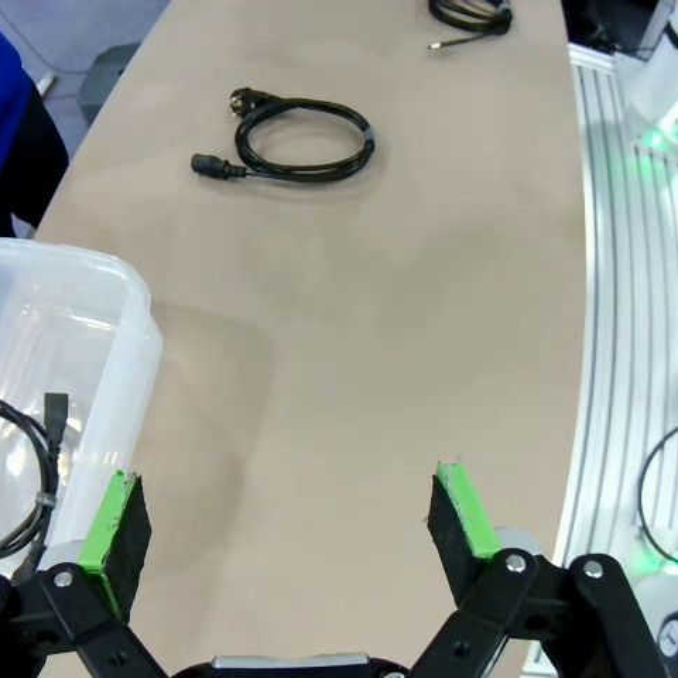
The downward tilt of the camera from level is 71°.
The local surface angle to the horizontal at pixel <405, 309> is 0°.
